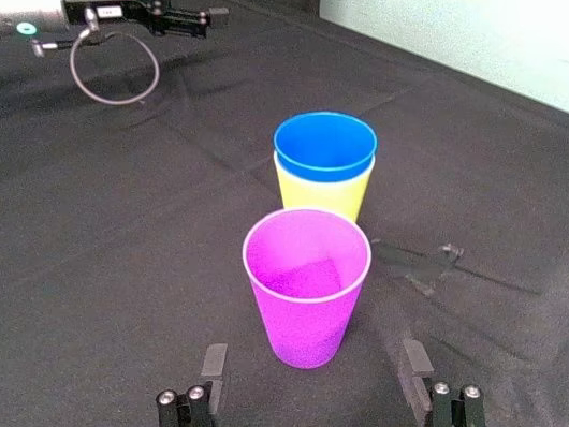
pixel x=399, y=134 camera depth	0.44 m
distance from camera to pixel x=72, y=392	0.24 m
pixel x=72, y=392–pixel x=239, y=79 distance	0.41 m
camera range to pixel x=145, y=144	0.43 m
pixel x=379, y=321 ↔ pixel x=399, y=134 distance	0.23 m
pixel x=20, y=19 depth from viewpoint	0.37 m
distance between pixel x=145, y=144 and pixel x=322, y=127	0.22 m
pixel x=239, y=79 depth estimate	0.54 m
